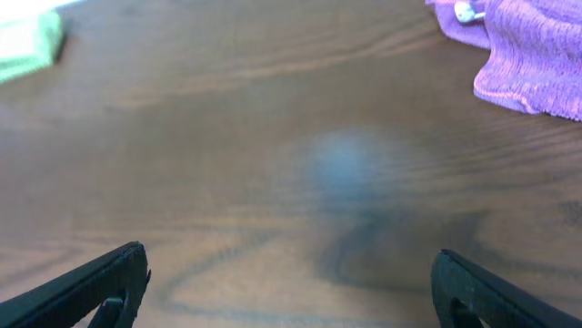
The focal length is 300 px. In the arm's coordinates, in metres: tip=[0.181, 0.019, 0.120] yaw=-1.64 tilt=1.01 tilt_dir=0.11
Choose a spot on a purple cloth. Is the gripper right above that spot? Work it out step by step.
Purple cloth: pixel (528, 80)
Spot straight below the gripper: (339, 310)
Gap right in the picture ≈ 0.167 m
Gap up in the picture ≈ 0.162 m
Picture right, in the arm's axes = (cos(yaw), sin(yaw)) = (cos(-1.64), sin(-1.64)) = (-0.069, -0.998)
Picture up, in the arm's axes = (-sin(yaw), cos(yaw)) = (0.998, -0.069)
Move = gap right × picture right + gap up × picture up = 0.167 × (-0.069, -0.998) + 0.162 × (0.998, -0.069) = (0.150, -0.178) m
Target = tip + move = (0.181, 0.019) + (0.150, -0.178) = (0.331, -0.159) m
Length of the move = √(0.150² + (-0.178)²) = 0.233 m
Lined up (within 0.02 m)? 0.233 ≥ 0.02, so no
